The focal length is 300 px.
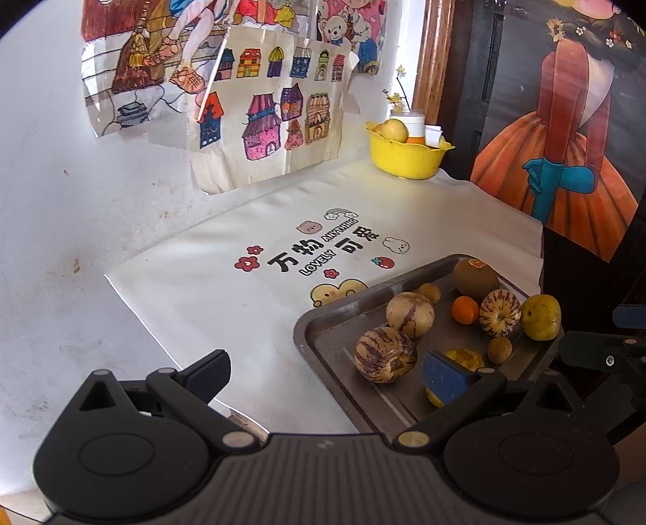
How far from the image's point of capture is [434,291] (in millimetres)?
336

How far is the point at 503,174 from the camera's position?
0.816 m

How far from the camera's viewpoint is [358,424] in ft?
0.709

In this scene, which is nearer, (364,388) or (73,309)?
(364,388)

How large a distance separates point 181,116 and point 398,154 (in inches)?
17.81

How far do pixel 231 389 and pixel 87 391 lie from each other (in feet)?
0.615

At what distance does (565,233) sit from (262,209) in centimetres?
95.1

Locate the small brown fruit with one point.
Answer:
(429, 293)

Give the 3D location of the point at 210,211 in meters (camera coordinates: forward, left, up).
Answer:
(0.446, 0.184, 0.110)

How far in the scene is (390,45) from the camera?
584 mm

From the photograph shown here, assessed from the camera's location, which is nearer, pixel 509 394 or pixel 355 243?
pixel 509 394

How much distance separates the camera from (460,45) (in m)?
0.632

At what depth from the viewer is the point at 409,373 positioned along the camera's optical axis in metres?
0.269

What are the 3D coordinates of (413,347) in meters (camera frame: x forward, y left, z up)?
(0.246, -0.075, -0.057)

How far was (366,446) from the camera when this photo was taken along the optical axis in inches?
2.27

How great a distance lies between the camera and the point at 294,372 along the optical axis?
262mm

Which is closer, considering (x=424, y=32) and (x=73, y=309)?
(x=73, y=309)

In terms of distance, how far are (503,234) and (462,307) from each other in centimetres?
30.7
